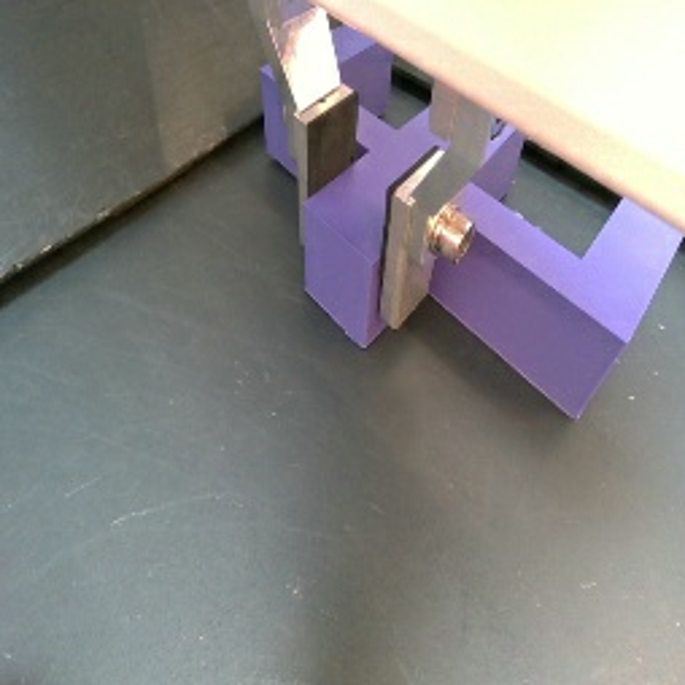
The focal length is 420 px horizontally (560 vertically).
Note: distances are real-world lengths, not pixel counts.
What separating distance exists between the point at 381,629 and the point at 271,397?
0.200 feet

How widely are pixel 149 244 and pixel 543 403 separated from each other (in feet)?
0.506

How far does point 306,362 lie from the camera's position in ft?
0.471

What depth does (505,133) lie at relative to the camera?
7.03 inches

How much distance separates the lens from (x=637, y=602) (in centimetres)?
11.1

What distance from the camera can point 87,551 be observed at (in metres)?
0.110

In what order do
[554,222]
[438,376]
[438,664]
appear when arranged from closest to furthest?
[438,664] → [438,376] → [554,222]

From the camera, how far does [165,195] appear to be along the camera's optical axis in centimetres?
18.5

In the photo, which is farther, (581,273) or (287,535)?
(581,273)

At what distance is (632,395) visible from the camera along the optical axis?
14.3 cm

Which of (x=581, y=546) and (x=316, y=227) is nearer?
(x=581, y=546)

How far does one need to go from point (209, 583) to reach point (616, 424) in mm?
129

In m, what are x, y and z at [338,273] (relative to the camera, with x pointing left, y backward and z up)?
(0.001, -0.150, 0.018)

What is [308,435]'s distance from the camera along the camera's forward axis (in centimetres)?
13.0

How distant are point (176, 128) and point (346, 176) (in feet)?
0.265

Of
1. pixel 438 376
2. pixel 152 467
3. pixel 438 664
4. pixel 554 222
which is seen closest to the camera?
pixel 438 664

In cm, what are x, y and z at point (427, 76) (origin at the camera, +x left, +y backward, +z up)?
(-4.6, -23.1, 10.9)

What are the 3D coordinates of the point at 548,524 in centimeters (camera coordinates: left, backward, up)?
(-5.8, -12.0, -3.9)

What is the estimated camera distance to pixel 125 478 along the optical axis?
12.1cm

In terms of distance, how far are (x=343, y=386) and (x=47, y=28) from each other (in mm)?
147

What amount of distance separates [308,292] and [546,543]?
0.098 metres

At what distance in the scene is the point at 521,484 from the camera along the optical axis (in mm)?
125

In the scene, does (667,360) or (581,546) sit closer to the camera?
(581,546)
